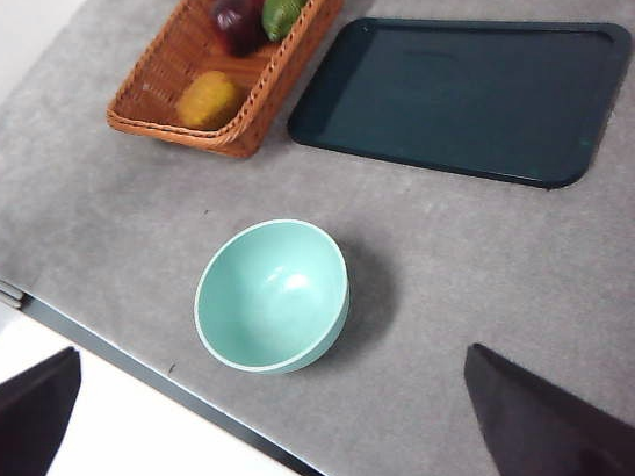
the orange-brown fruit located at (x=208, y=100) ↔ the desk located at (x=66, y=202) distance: 0.225 m.
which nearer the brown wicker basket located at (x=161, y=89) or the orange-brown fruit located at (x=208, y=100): The orange-brown fruit.
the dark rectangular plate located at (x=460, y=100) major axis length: 0.272 m.
